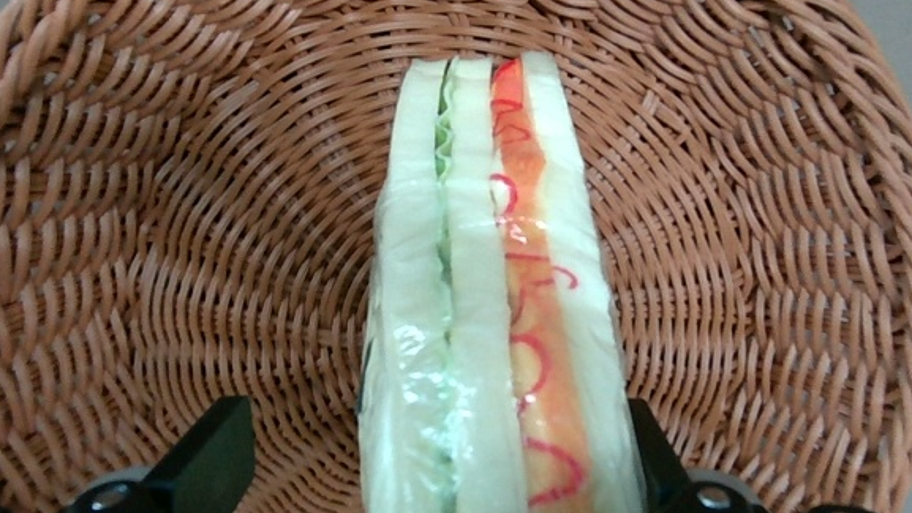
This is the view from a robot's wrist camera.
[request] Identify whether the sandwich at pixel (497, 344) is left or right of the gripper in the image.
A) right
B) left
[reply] A
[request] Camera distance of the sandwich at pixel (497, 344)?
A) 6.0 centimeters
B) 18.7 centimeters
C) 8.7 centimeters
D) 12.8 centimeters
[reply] D
